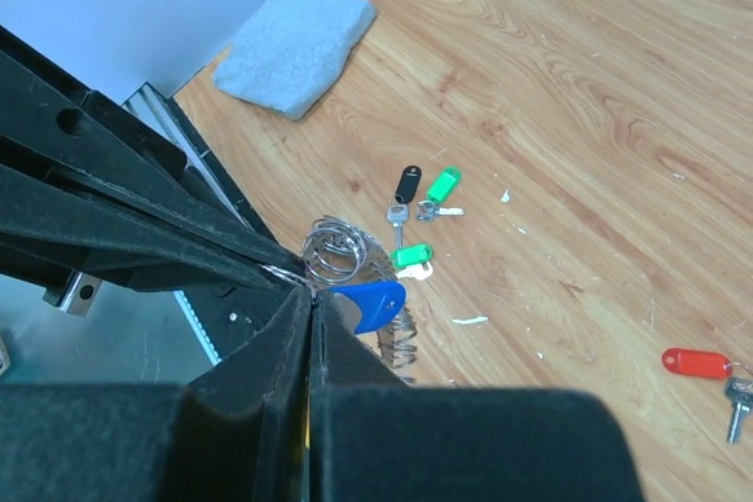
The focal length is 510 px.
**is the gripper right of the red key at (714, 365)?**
No.

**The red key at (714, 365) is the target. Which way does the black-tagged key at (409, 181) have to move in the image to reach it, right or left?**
Right.

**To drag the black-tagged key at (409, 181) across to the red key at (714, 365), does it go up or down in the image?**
Down.

